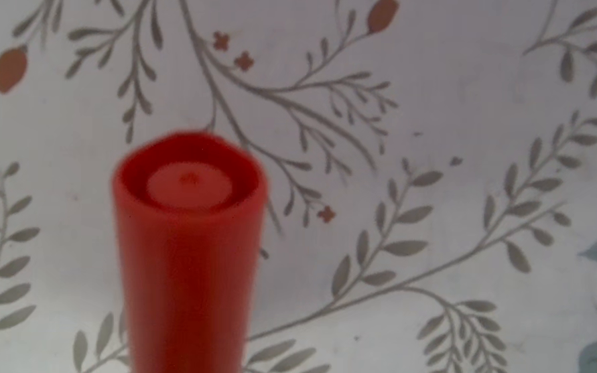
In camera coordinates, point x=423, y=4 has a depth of 11 cm.
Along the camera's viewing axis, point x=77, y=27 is 9 cm out.
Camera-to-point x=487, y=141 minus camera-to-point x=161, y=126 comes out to 3 cm.
